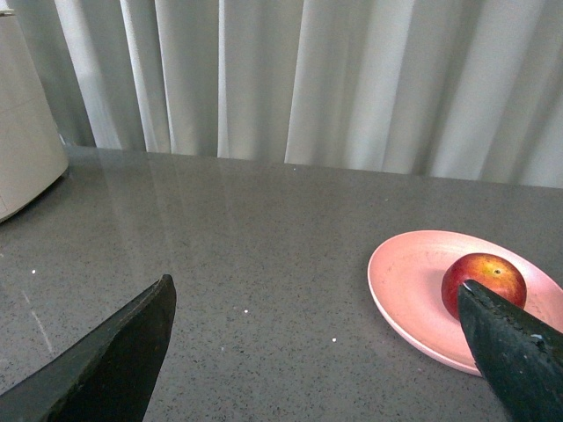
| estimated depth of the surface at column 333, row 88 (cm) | 67.3 |
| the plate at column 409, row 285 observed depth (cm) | 44.2 |
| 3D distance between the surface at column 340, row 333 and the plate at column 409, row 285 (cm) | 12.3 |
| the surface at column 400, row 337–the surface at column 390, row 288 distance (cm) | 7.1 |
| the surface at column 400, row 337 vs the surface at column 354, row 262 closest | surface at column 400, row 337 |
